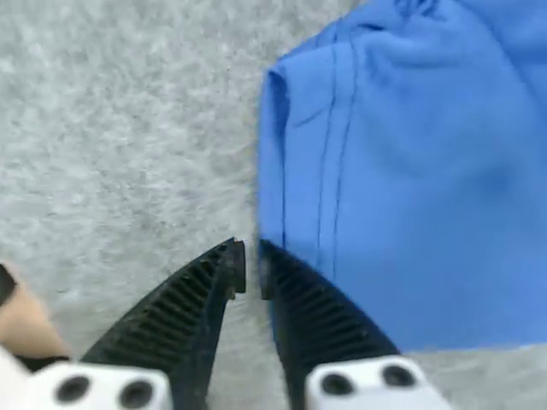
pixel (x=85, y=120) camera depth: 4.7 inches
point-to-point distance pixel (x=439, y=76)–the blue shirt at (x=410, y=171): 1.1 inches
d(pixel (x=43, y=334), pixel (x=85, y=120)): 3.6 inches
distance from camera to pixel (x=43, y=334): 6.0 inches
the blue shirt at (x=410, y=171) distance from viewpoint: 4.7 inches
